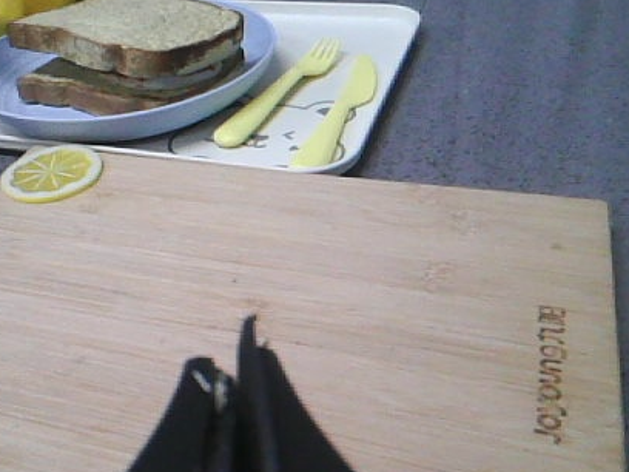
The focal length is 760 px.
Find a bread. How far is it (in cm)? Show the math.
Location: (128, 33)
Opposite edges: (25, 17), (237, 49)
Size in the image = sqrt((237 - 25)**2 + (49 - 17)**2) = 214 px
Actual size ~ 15.0 cm
Distance = focal length * actual size / size in the image = 760 * 15.0 / 214 = 53.3 cm
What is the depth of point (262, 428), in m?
0.089
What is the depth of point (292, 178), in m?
0.417
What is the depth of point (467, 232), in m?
0.361
